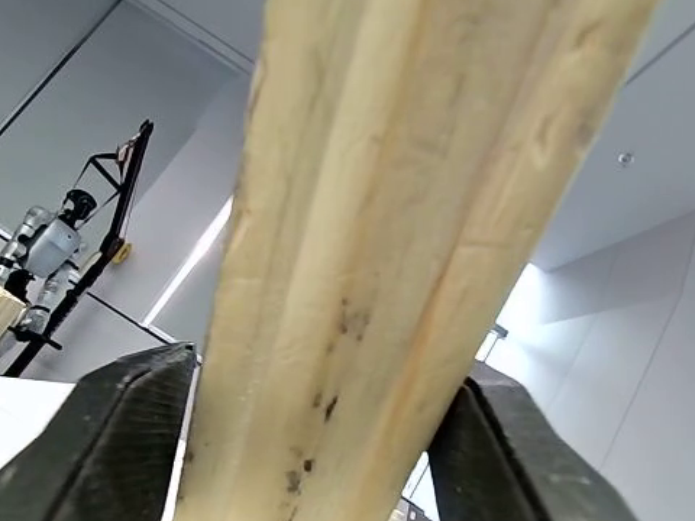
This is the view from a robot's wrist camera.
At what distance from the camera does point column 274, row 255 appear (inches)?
2.5 in
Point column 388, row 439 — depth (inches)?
2.8 in
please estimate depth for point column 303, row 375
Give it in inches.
2.6 in
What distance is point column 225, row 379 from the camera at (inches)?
2.7 in
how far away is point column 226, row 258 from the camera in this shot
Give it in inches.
2.6 in
